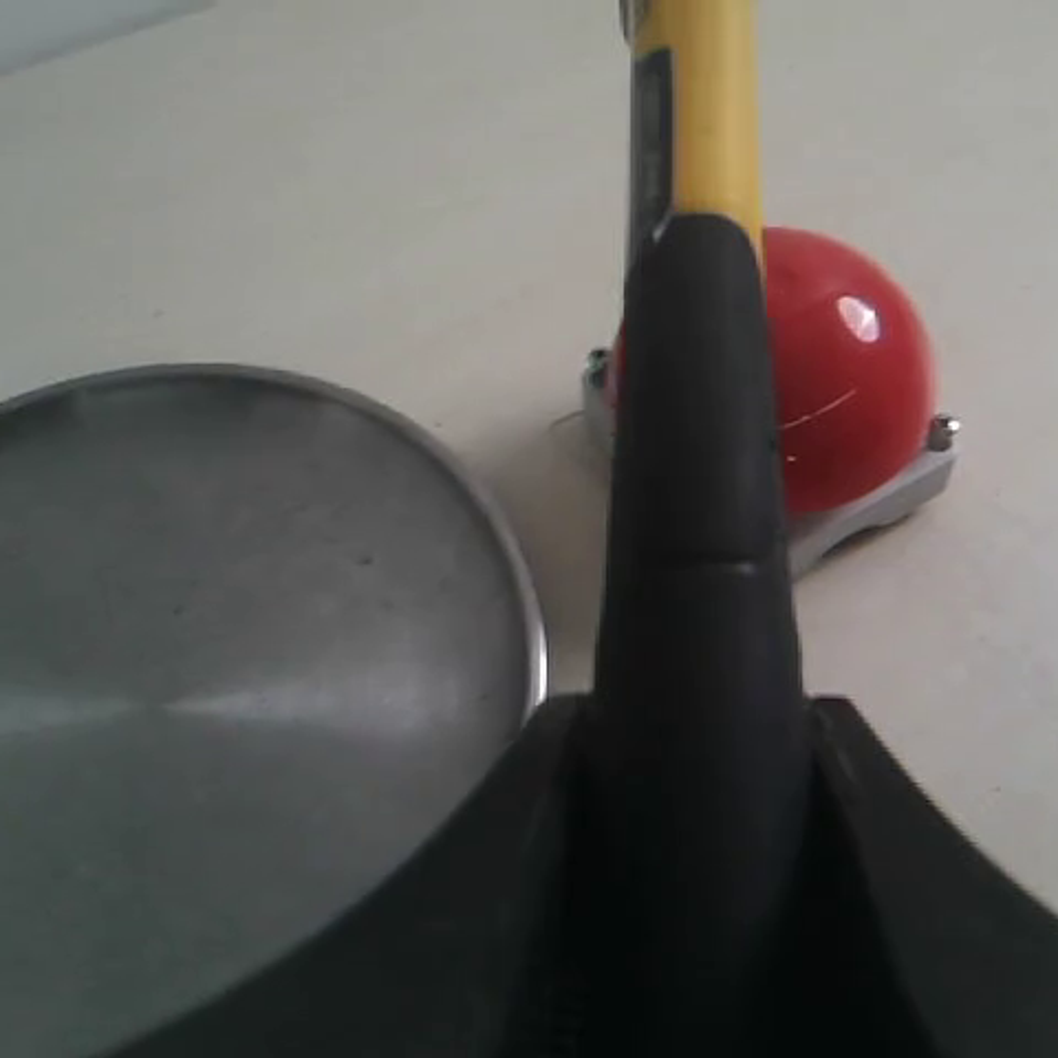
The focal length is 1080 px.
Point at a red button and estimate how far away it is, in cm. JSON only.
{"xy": [851, 375], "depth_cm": 27.1}
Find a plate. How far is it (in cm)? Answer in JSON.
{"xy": [258, 574], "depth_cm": 30.3}
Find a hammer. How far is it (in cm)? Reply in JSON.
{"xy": [697, 441], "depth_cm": 10.0}
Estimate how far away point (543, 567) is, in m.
0.313
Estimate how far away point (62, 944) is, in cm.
25.0
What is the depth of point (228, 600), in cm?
29.9
